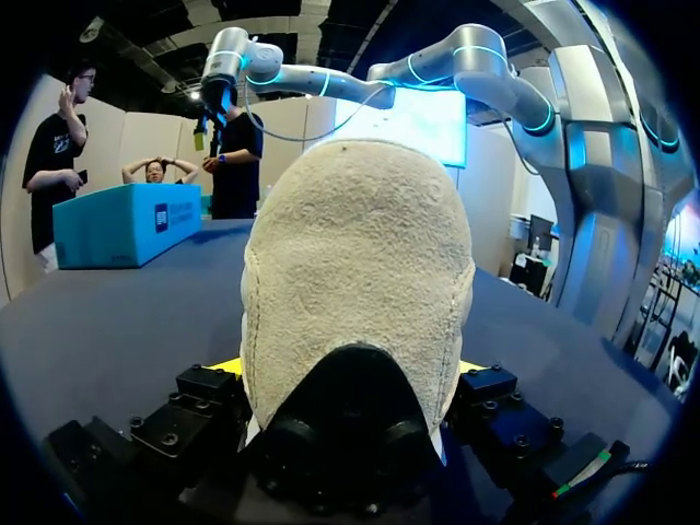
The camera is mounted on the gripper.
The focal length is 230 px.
In this image, the depth of the point at (167, 264) is roughly 0.30 m.
The camera's distance to the point at (331, 101) comes out to 1.80 m.
Judging by eye, the point at (176, 419) is 0.04 m from the camera.
The depth of the point at (498, 271) is 2.53 m.
The estimated depth of the point at (418, 81) from the camera is 0.47 m.
The camera's distance to the point at (482, 219) comes out to 2.31 m.
Going straight from the point at (331, 101) to the point at (176, 419) covers 2.40 m.
The point at (492, 141) has a depth from the camera of 2.01 m.
